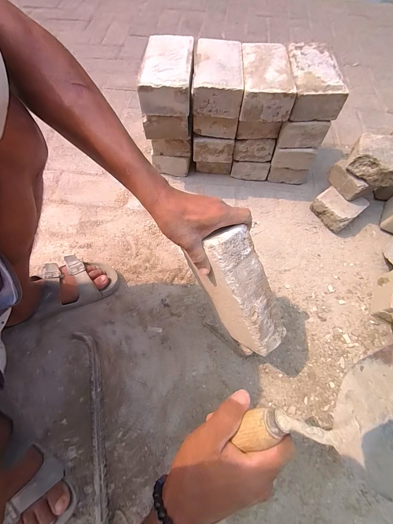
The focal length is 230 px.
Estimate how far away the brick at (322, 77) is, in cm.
53.2
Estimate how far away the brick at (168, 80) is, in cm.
52.2
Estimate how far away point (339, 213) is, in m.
0.599
